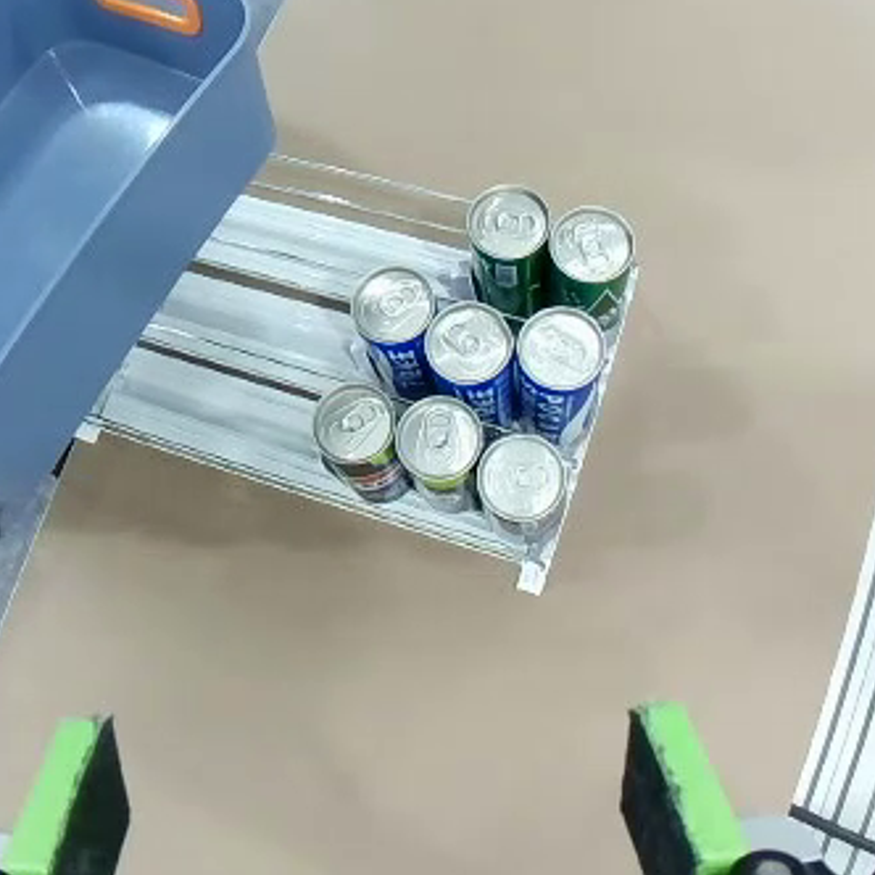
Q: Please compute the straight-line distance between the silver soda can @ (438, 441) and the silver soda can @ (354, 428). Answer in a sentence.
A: Going straight from the silver soda can @ (438, 441) to the silver soda can @ (354, 428) covers 5.1 centimeters.
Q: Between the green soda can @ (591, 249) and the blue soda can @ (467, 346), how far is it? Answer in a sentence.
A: The estimated distance from the green soda can @ (591, 249) to the blue soda can @ (467, 346) is 9.7 centimeters.
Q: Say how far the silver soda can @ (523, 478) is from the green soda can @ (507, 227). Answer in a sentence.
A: In the real scene, the silver soda can @ (523, 478) and the green soda can @ (507, 227) are separated by 15.3 centimeters, point to point.
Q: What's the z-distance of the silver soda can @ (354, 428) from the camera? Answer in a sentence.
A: Along the camera's viewing axis, the silver soda can @ (354, 428) is 56.5 centimeters out.
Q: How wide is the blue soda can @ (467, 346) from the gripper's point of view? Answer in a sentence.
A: The physical width of the blue soda can @ (467, 346) comes out to 4.7 centimeters.
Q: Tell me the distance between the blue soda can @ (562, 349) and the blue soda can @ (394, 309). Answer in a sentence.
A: Between the blue soda can @ (562, 349) and the blue soda can @ (394, 309), the distance is 10.3 centimeters.
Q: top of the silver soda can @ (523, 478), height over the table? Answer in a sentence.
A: The top of the silver soda can @ (523, 478) is 12.7 centimeters above the table.
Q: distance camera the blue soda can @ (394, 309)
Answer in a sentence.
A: Along the camera's viewing axis, the blue soda can @ (394, 309) is 56.4 centimeters out.
